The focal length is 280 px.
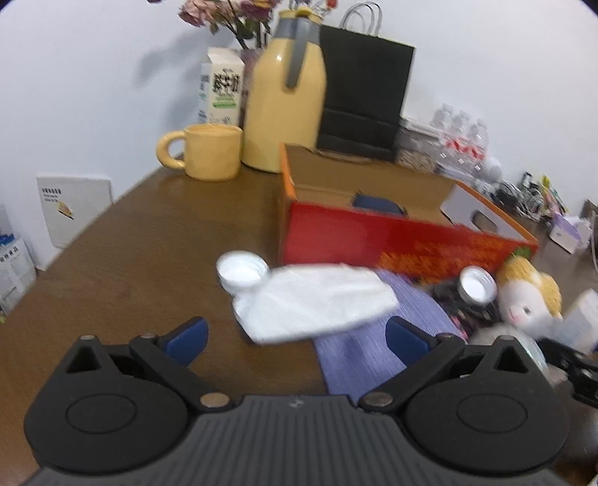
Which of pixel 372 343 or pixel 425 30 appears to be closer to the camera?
pixel 372 343

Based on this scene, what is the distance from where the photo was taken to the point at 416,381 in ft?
0.22

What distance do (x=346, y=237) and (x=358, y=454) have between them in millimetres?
200

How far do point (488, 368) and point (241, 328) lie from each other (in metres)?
0.16

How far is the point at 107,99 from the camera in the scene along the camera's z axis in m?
0.61

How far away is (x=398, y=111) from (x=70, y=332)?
2.212 feet

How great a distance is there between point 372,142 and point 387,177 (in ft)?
0.66

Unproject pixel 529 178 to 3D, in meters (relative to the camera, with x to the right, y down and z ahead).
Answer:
(0.795, -0.245, 0.686)

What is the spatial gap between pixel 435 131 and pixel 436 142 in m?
0.03

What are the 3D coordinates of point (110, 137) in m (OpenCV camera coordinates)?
(-0.585, -0.350, 0.678)

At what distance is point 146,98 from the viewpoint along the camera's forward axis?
2.054 ft

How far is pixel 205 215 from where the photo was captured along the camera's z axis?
32.3 centimetres

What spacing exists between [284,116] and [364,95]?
231mm

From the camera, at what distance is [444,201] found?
46.5cm

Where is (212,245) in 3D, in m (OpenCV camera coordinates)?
(-0.086, -0.005, 0.276)

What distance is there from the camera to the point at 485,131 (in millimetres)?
622

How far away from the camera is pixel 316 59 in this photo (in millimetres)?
407

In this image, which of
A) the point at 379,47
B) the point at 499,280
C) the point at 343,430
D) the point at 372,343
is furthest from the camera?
the point at 379,47

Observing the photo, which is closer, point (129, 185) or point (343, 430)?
point (343, 430)

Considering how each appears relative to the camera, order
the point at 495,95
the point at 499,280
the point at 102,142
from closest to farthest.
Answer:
1. the point at 499,280
2. the point at 495,95
3. the point at 102,142

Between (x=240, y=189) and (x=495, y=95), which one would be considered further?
(x=495, y=95)

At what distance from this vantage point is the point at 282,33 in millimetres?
376

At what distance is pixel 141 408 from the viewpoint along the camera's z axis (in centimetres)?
5.0
